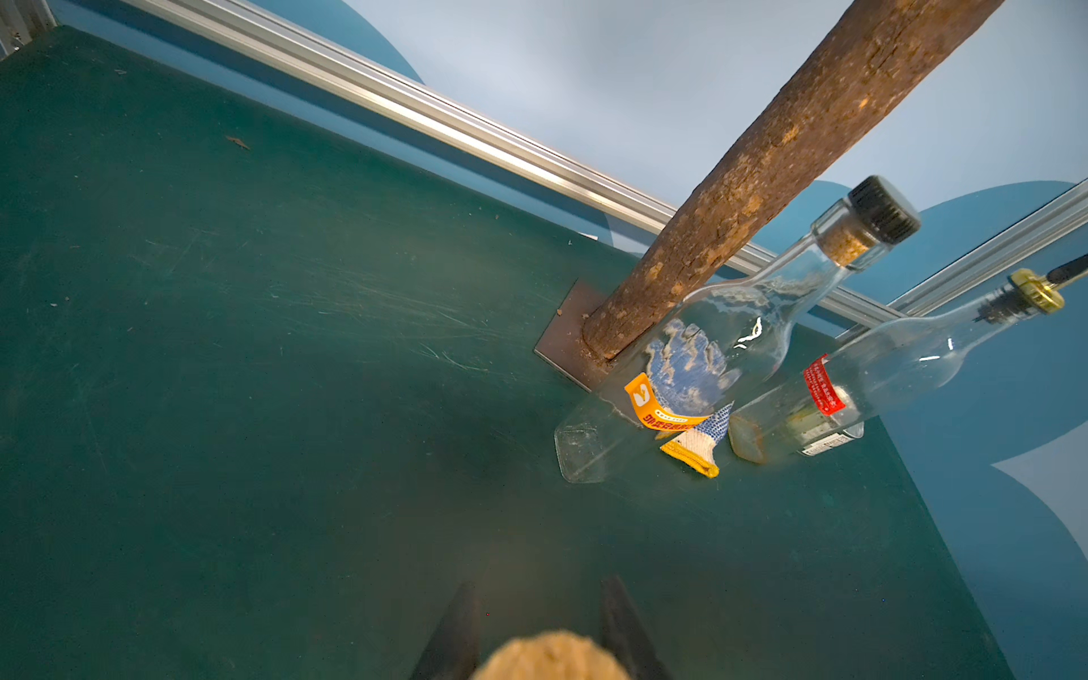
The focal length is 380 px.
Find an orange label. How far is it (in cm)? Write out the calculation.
Location: (659, 419)
Edge pixels: (625, 386), (688, 429)
Apparent span = sqrt((688 - 625)**2 + (429 - 386)**2) = 76 px
Real span ~ 4.8 cm
Depth = focal length * real span / apparent span = 380 * 4.8 / 76 = 24.0 cm
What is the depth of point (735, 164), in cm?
25.4
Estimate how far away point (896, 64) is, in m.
0.194
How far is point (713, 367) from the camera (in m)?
0.210
